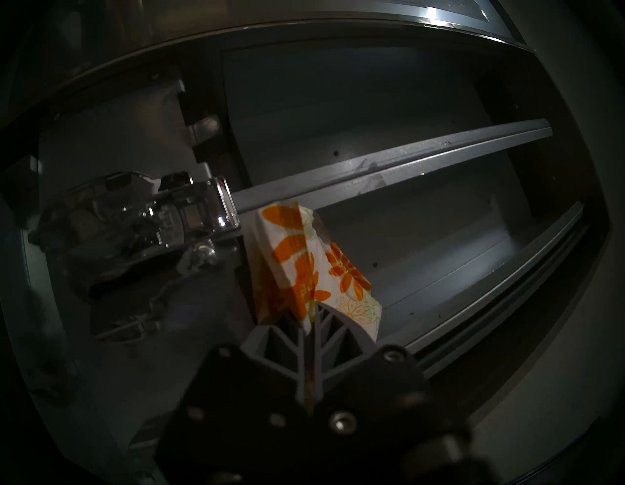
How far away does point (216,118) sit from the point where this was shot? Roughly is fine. 14 cm
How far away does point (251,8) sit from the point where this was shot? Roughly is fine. 15 cm
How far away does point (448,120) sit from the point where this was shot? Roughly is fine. 29 cm
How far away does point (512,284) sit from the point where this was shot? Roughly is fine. 18 cm
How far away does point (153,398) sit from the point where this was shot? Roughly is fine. 10 cm
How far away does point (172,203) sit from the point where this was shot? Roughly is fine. 11 cm
